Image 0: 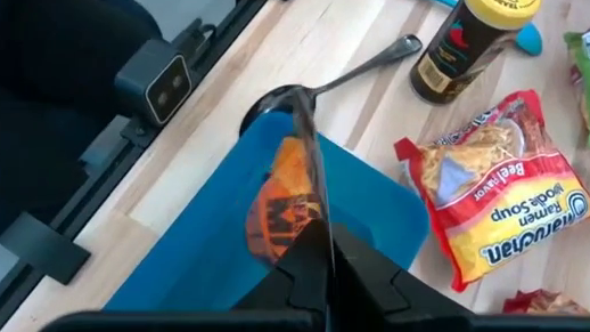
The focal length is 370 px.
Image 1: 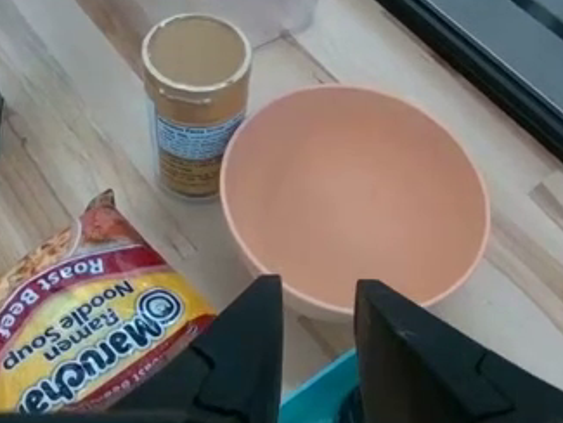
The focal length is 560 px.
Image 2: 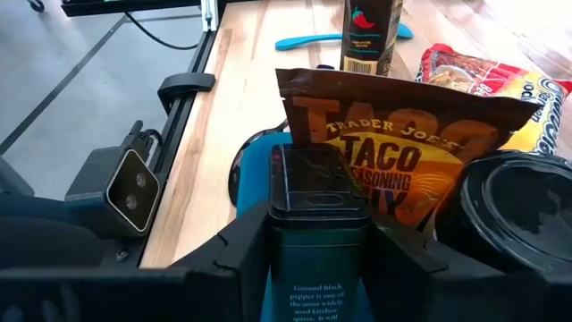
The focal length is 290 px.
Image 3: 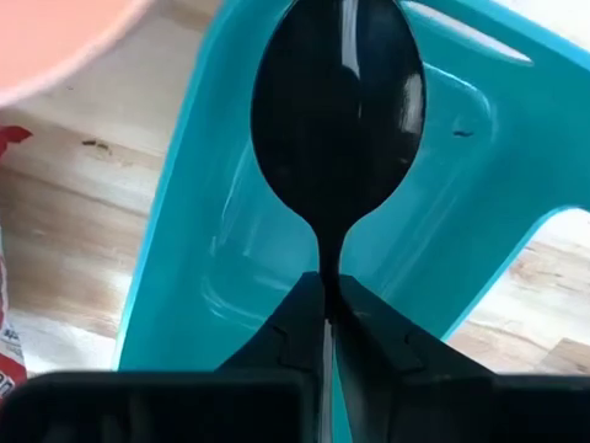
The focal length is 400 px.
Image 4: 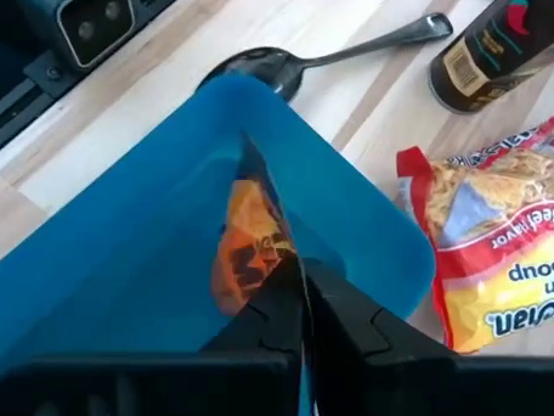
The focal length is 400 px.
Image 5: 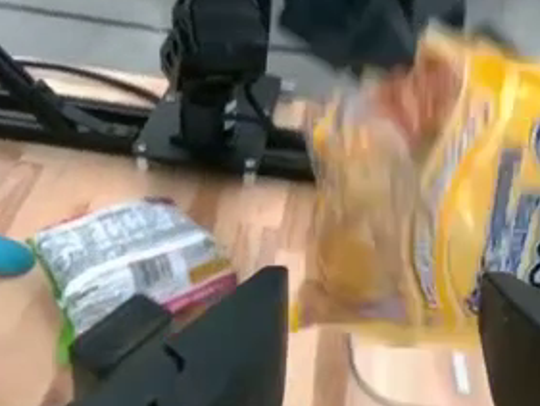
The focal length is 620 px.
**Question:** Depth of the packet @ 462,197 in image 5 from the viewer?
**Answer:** 206 millimetres

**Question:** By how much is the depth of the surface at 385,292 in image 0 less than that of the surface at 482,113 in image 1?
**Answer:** 391 millimetres

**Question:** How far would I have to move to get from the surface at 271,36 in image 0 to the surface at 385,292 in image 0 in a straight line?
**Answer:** 318 millimetres

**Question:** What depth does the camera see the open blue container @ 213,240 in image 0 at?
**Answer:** 267 millimetres

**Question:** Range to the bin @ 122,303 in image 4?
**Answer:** 198 millimetres

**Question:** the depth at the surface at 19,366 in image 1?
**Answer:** 255 millimetres

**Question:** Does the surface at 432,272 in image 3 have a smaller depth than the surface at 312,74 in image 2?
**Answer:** nope

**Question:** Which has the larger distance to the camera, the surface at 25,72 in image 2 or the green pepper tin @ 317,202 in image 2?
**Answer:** the surface at 25,72 in image 2

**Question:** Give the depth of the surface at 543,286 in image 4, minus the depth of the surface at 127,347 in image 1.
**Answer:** -63 millimetres

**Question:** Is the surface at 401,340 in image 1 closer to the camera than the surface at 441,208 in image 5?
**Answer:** yep

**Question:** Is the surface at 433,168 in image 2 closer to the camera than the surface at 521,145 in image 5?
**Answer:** yep

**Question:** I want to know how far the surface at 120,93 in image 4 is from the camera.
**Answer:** 225 millimetres

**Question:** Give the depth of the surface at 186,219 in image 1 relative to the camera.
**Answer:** 370 millimetres

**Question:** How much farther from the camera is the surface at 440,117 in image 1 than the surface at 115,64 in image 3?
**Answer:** 306 millimetres

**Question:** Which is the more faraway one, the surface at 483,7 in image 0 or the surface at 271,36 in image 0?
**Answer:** the surface at 271,36 in image 0

